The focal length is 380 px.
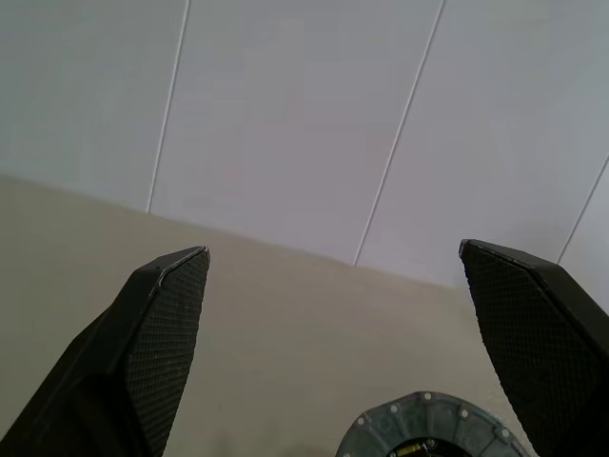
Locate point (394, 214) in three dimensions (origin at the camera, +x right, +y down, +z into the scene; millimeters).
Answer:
(166, -24, 656)

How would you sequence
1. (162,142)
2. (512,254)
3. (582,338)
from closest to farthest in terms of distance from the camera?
(582,338) → (512,254) → (162,142)

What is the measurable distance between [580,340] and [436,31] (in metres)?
0.620

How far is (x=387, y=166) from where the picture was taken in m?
0.630

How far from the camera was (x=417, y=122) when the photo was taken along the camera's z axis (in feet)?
2.001

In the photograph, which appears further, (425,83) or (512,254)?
(425,83)

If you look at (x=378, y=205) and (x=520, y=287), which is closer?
(x=520, y=287)

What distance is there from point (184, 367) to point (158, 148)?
22.37 inches

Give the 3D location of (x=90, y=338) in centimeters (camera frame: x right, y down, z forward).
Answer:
(-3.4, 1.8, 6.1)

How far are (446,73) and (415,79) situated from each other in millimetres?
50

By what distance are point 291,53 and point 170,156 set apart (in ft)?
0.809

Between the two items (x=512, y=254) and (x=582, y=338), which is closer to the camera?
(x=582, y=338)

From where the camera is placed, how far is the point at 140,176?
1.982ft

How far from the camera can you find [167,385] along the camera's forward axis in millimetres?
74

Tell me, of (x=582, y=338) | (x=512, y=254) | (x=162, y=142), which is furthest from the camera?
(x=162, y=142)

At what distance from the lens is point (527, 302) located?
0.073 meters

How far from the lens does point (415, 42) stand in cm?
57.1

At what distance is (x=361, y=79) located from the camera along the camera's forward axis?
0.586m

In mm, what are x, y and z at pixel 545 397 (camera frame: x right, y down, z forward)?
(46, 31, 69)

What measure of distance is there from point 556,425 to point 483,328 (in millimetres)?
27

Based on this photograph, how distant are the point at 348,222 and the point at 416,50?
0.291m

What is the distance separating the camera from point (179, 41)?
54.7 centimetres

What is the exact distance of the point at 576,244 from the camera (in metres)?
0.689
